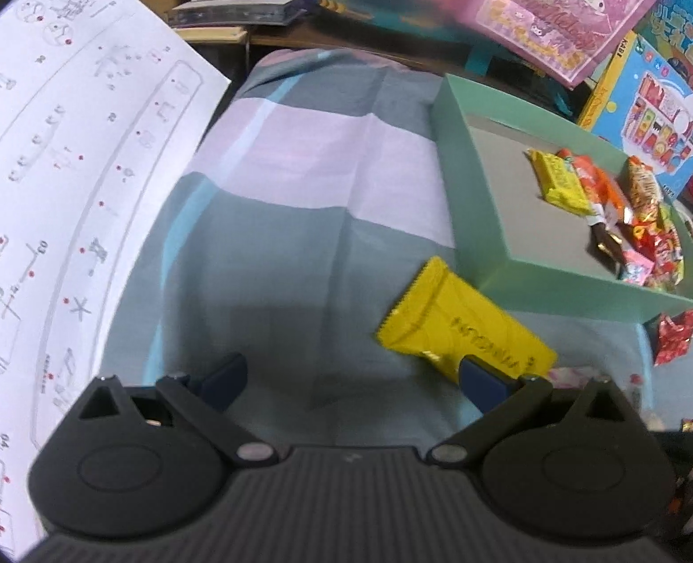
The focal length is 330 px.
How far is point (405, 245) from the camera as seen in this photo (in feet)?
0.739

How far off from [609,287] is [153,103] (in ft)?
1.400

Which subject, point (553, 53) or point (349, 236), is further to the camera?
point (553, 53)

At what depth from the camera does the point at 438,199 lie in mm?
255

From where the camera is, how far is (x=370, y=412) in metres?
0.166

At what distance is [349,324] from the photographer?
18.7 cm

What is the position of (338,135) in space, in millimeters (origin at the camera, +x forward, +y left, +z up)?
(278, 8, 131)

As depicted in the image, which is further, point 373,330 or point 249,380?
point 373,330

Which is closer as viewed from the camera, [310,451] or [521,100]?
[310,451]

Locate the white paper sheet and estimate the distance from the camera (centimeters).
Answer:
(81, 146), 18.5 centimeters

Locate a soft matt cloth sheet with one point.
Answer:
(303, 168)

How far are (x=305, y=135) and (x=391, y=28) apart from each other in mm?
219

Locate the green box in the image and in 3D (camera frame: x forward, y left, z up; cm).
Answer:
(476, 212), at (20.4, -8.6, 4.5)

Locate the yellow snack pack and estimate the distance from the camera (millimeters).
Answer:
(463,328), 181 millimeters

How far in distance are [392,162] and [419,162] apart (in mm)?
25

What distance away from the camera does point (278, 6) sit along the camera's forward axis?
32.1 centimetres

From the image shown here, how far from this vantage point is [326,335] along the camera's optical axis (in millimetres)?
182

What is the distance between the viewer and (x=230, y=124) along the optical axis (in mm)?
268

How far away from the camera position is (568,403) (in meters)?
0.077

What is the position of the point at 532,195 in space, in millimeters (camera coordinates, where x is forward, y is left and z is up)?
(285, -185, 85)

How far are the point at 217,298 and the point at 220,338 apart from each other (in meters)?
0.024
